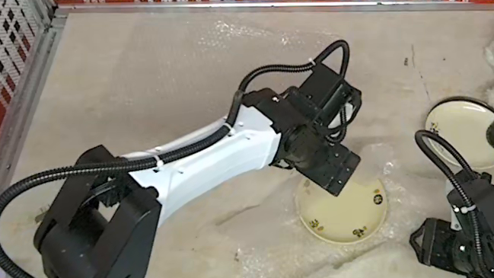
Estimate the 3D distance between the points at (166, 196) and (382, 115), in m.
0.622
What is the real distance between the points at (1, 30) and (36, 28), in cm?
15.6
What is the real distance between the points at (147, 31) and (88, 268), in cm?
76.4
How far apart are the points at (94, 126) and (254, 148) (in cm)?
55.9
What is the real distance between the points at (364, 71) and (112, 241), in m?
0.716
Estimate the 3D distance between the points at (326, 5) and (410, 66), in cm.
28.5
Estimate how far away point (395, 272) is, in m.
0.869
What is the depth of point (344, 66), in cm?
80.3
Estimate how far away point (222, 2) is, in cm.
128.3
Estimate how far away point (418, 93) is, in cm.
108.9
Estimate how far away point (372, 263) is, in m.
0.881
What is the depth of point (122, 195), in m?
0.517
